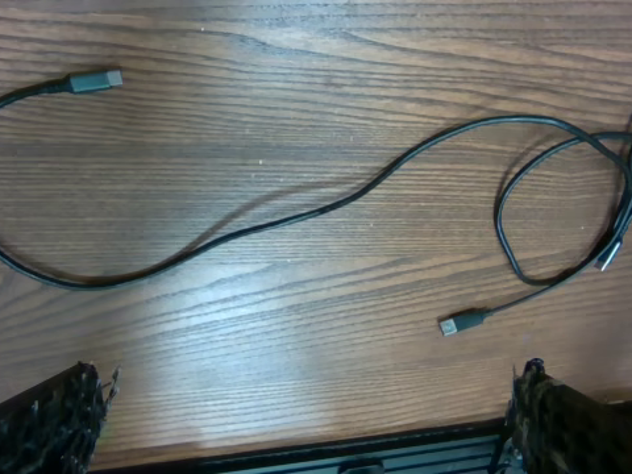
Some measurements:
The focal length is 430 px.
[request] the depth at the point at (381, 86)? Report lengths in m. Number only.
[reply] 0.287
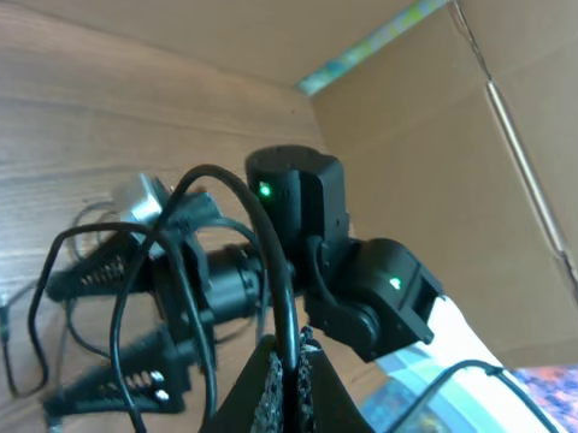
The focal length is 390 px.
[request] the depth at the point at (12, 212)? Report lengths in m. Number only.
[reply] 0.494
